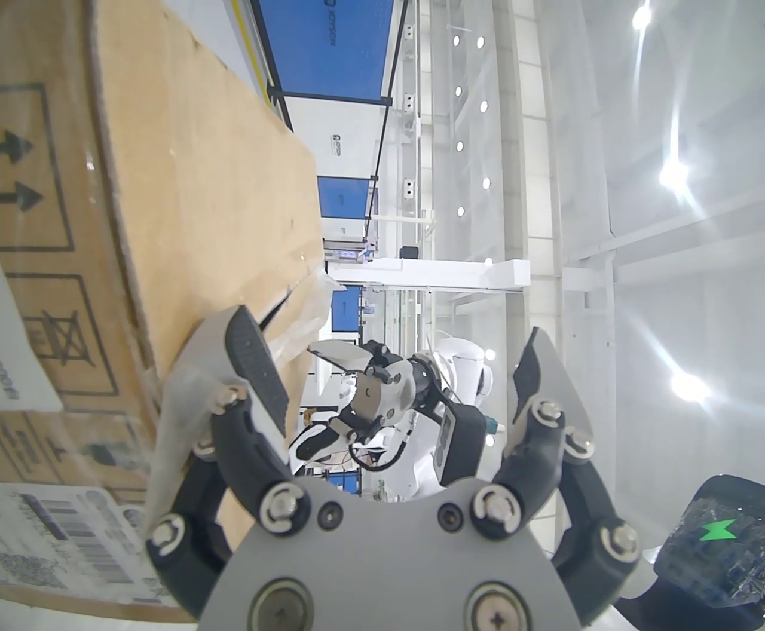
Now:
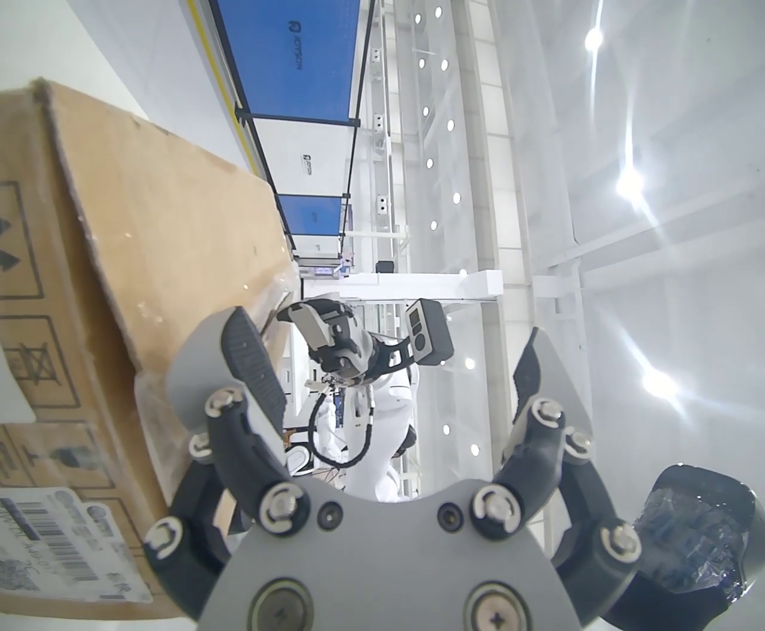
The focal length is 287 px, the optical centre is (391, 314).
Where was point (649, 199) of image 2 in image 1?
[694, 190]
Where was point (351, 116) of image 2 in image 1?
[383, 94]
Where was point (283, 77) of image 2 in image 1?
[315, 53]
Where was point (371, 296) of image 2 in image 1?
[394, 281]
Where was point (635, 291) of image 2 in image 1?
[671, 289]
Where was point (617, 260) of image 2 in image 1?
[655, 254]
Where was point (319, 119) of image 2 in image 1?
[350, 98]
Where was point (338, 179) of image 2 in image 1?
[367, 161]
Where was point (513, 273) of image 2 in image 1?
[542, 264]
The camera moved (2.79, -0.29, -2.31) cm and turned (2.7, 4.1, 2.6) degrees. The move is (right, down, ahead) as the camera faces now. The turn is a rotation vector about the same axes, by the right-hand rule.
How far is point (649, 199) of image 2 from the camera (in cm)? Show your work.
In image 1: (694, 190)
Lens distortion: too large to triangulate
Depth ~ 366.8 cm
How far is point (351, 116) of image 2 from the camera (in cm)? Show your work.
In image 1: (383, 94)
Lens distortion: too large to triangulate
Depth ~ 261.7 cm
